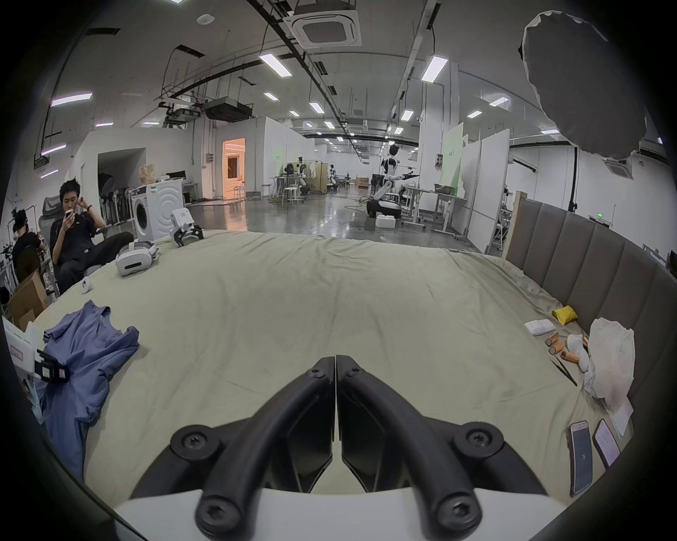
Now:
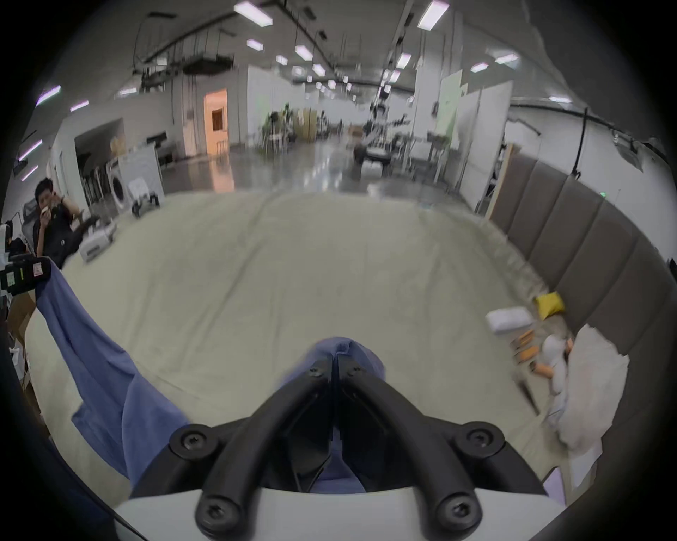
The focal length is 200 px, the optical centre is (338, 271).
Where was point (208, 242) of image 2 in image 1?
[286, 276]
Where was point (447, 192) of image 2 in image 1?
[456, 238]
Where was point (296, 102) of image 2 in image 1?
[308, 155]
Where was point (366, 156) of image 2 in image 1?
[379, 208]
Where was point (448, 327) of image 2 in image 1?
[503, 335]
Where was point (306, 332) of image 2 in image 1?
[415, 345]
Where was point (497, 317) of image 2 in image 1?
[532, 325]
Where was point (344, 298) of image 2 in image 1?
[430, 320]
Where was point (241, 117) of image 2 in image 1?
[258, 167]
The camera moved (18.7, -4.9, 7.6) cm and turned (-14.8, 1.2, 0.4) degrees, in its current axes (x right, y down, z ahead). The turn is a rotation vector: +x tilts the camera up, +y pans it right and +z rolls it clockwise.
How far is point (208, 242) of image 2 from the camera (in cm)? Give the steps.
In image 1: (286, 276)
Lens distortion: too large to triangulate
Estimated depth ≈ 46.1 cm
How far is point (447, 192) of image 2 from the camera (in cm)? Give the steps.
In image 1: (456, 238)
Lens distortion: too large to triangulate
Estimated depth ≈ 277.4 cm
